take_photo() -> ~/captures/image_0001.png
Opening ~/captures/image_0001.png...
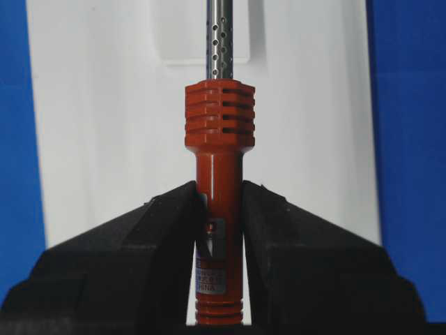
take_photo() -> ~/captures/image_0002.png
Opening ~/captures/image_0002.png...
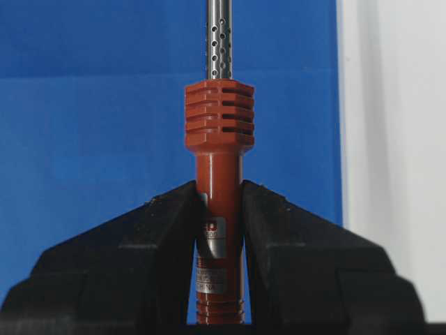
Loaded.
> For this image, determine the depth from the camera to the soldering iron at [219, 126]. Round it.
0.15 metres.
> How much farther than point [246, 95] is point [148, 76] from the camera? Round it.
0.14 metres.
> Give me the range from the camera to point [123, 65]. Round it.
0.29 metres.
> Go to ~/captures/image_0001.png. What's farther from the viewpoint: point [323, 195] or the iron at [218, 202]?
Point [323, 195].
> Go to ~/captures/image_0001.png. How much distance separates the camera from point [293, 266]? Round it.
0.08 metres.
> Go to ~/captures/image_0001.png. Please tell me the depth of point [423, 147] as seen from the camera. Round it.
0.32 metres.
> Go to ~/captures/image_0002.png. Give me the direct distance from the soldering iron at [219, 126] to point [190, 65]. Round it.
0.15 metres.
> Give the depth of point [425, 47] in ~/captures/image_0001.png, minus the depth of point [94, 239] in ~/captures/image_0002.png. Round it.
0.23 metres.
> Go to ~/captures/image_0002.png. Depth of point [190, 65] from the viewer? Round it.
0.29 metres.
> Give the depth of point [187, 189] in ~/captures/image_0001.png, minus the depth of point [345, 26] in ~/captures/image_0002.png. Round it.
-0.15 metres.
